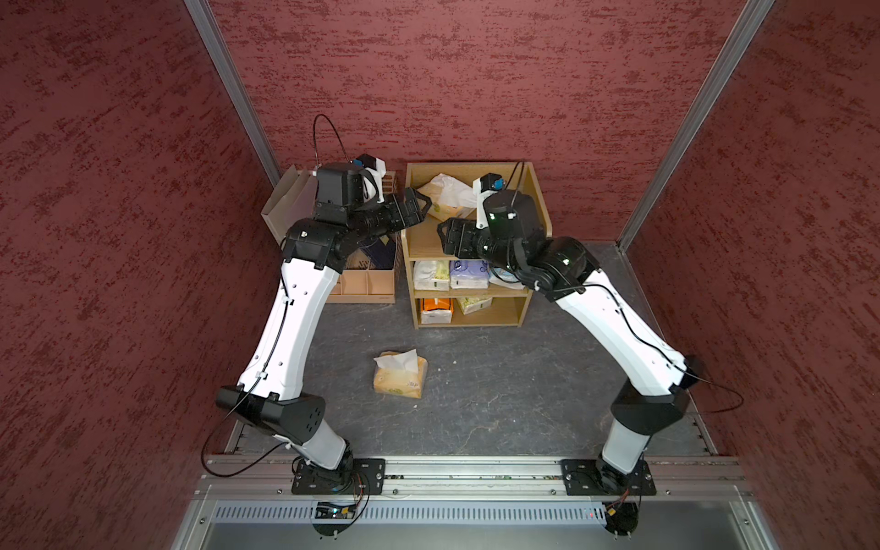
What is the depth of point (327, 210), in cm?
49.6
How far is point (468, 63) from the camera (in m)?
0.801
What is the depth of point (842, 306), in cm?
57.2
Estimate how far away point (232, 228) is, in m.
0.855
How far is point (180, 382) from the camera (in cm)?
68.6
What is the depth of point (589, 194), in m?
1.111
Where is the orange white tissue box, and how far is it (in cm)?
(435, 311), 94.5 cm
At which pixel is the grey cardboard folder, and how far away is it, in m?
(271, 214), 0.869 m
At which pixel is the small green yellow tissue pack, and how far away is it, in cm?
(478, 303), 98.9 cm
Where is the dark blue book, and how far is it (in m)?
(380, 257), 1.064 m
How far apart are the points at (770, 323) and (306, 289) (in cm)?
91.3
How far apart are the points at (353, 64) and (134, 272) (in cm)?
64.2
